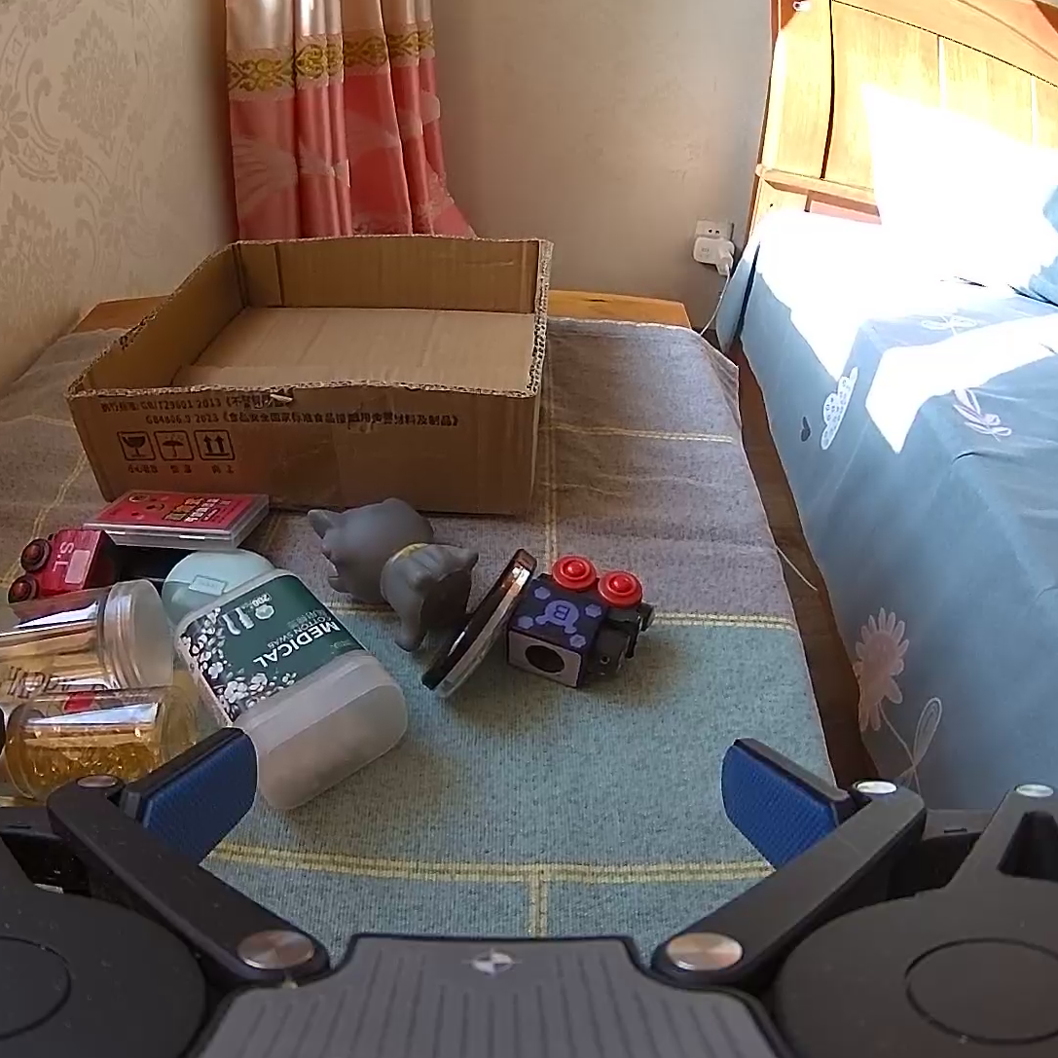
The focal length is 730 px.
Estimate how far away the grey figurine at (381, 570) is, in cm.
33.1
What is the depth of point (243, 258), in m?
0.52
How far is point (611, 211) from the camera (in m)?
1.45
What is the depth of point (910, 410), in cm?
73.8
